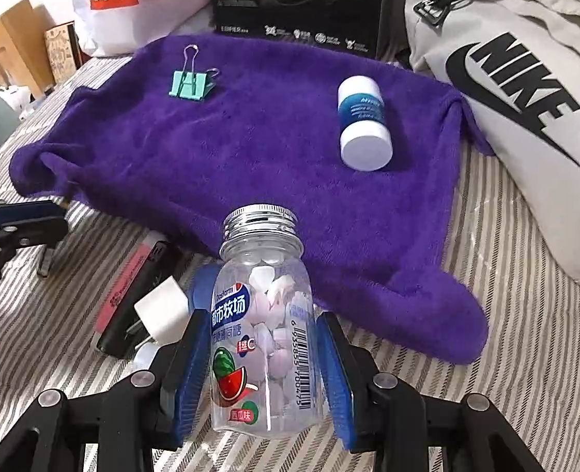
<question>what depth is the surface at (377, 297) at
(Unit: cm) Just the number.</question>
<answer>14.3</answer>
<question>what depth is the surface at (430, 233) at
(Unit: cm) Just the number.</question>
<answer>16.4</answer>
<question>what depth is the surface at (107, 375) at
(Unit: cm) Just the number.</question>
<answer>15.8</answer>
